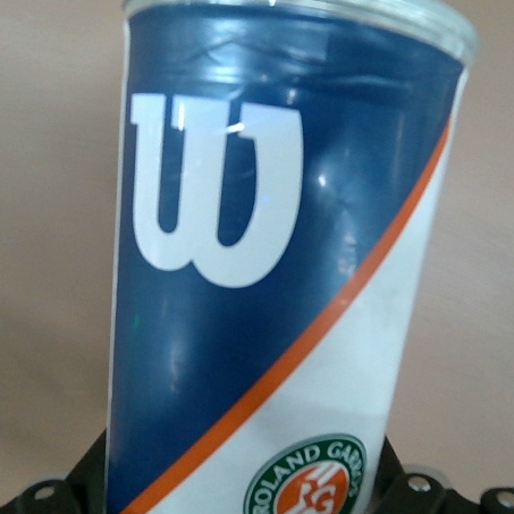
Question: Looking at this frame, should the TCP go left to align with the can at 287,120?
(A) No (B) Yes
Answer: (A)

